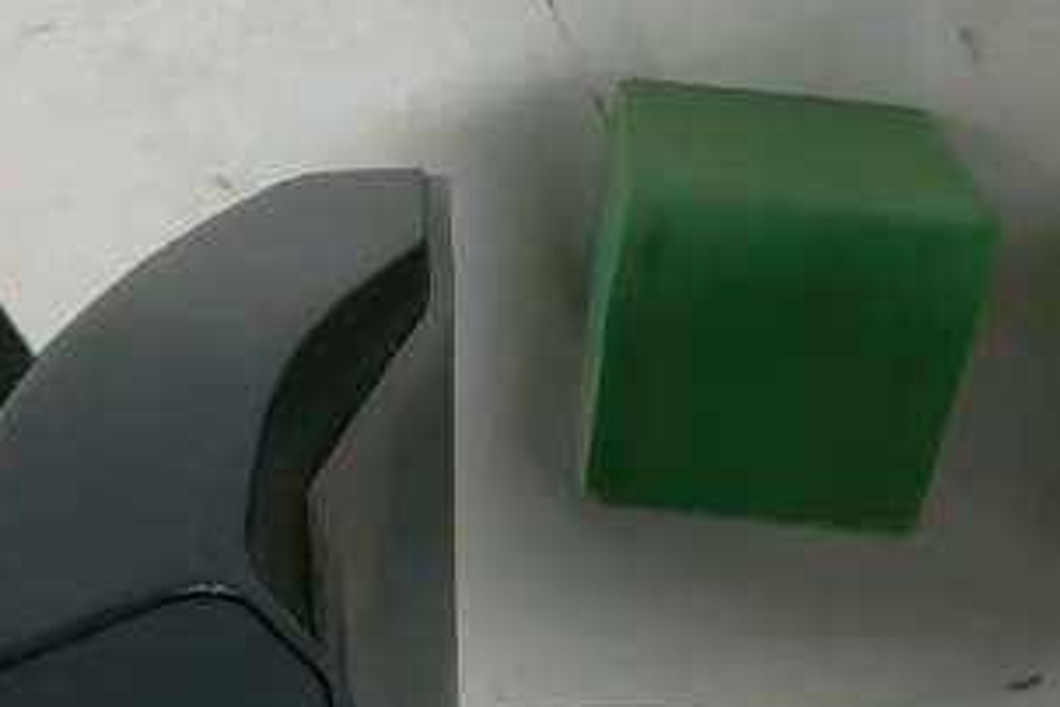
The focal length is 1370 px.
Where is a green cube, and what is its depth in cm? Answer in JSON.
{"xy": [799, 250], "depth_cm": 14.6}
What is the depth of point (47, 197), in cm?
19.7
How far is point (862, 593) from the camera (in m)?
0.215
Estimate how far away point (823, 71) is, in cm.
17.7
